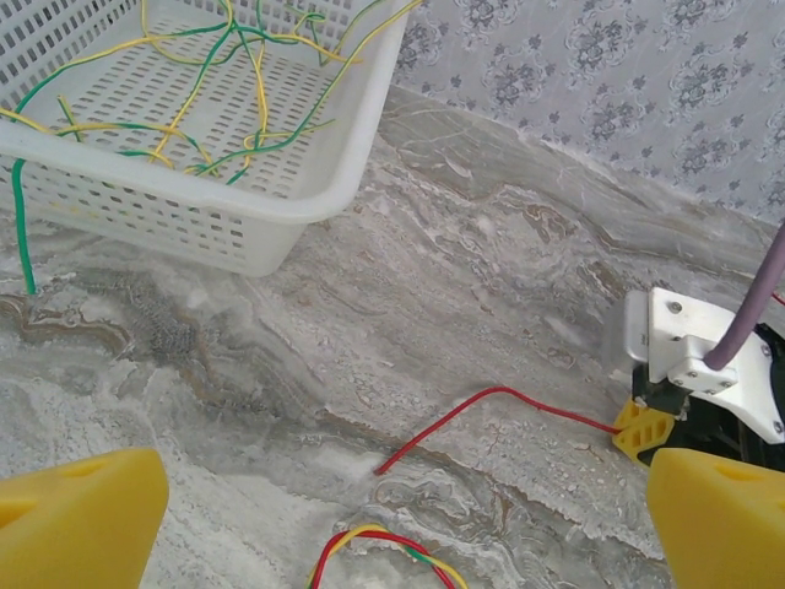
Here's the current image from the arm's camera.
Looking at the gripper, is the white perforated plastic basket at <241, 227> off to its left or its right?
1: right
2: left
2

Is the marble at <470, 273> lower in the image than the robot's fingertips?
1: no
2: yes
1

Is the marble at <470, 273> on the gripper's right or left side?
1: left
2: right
2

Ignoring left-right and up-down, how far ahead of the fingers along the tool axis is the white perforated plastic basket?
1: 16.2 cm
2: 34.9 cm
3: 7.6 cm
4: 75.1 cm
1

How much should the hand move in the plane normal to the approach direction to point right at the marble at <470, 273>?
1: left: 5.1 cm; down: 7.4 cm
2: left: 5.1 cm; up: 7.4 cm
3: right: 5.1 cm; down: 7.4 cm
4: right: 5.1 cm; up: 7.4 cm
3

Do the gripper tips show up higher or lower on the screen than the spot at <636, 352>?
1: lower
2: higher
1

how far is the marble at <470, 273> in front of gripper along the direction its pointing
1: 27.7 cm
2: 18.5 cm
1

